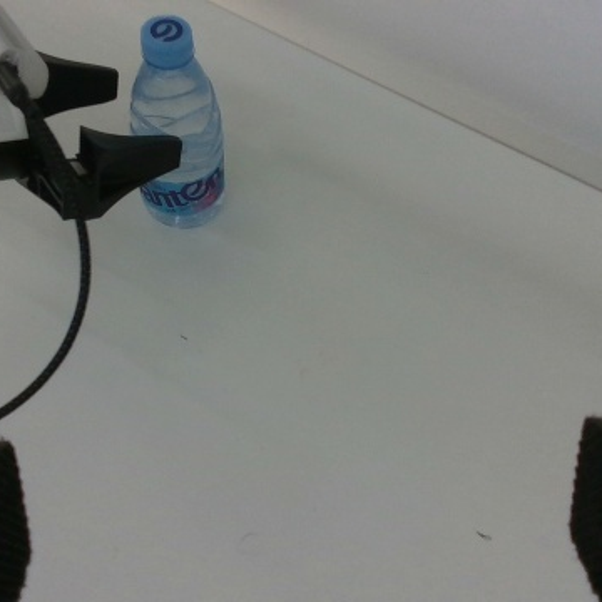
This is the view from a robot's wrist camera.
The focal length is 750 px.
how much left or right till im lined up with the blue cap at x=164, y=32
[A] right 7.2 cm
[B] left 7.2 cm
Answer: B
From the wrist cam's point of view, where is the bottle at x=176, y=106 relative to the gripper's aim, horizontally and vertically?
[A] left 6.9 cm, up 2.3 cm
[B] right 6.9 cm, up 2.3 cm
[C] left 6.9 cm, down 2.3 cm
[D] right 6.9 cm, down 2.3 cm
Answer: A
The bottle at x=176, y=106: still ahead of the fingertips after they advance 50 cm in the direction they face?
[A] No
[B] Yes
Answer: A
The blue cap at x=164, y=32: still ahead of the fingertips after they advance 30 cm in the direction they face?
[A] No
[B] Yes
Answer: B
